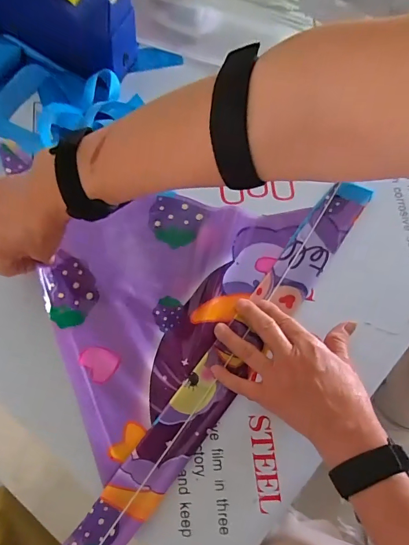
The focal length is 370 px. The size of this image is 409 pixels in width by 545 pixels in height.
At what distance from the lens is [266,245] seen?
47.2 centimetres

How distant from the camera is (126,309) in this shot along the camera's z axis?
1.382 feet

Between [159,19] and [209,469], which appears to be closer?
[209,469]

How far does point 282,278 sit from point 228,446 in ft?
0.665

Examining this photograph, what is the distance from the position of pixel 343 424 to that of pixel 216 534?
0.538 feet

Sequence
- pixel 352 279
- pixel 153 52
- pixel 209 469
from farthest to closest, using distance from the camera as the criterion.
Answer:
pixel 153 52
pixel 352 279
pixel 209 469

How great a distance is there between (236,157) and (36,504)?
1.152 ft

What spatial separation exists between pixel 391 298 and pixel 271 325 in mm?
164

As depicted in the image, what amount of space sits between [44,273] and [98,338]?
99mm

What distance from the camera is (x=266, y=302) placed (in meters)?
0.430

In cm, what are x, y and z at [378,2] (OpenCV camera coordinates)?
(48.8, -72.7, 134.8)

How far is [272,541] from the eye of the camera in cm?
31.9

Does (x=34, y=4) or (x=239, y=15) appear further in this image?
(x=239, y=15)

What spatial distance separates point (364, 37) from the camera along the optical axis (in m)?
0.207

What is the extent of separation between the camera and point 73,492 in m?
0.319

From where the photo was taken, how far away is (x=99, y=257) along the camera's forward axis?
448mm

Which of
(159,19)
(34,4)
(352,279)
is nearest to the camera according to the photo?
(352,279)

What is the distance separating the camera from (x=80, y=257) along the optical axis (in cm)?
44.3

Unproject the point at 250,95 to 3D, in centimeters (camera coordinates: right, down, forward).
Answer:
(2.3, -8.9, 23.7)

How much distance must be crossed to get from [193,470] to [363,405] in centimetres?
17.3

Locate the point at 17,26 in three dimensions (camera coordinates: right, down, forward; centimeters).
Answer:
(-24.8, -29.9, 56.0)

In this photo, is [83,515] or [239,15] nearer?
[83,515]

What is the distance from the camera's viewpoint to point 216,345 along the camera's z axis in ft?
1.335
